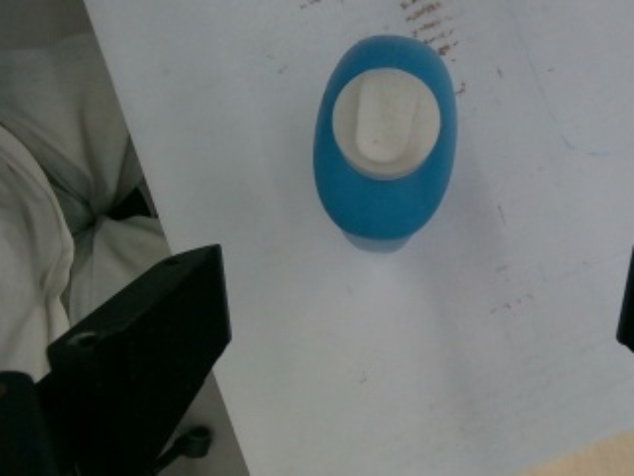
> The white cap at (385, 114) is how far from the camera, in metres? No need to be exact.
0.12 m
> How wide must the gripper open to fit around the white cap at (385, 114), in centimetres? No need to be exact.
3 cm
